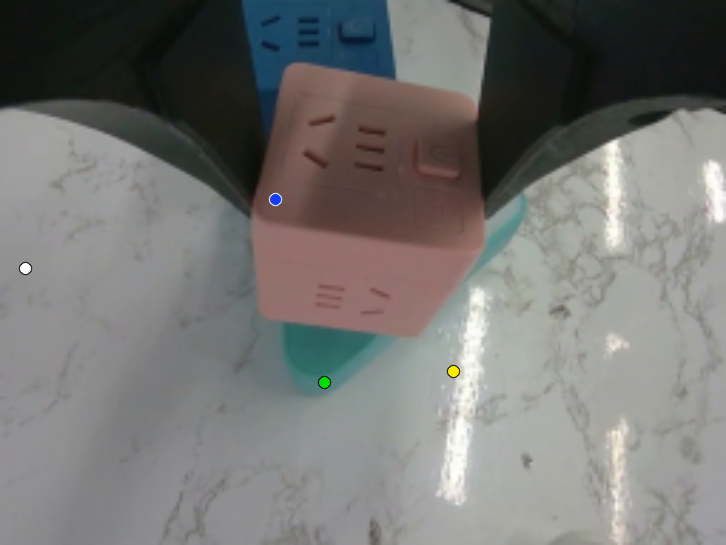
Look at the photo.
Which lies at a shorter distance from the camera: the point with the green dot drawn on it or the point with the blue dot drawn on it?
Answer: The point with the blue dot drawn on it is nearer.
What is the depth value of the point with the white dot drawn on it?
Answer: It's roughly 20.5 centimetres from the lens.
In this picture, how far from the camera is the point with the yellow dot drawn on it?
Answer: It's roughly 23.1 centimetres from the lens.
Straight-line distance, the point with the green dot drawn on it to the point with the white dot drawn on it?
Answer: About 14.2 centimetres.
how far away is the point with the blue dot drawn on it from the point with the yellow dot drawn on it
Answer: Close to 15.0 centimetres.
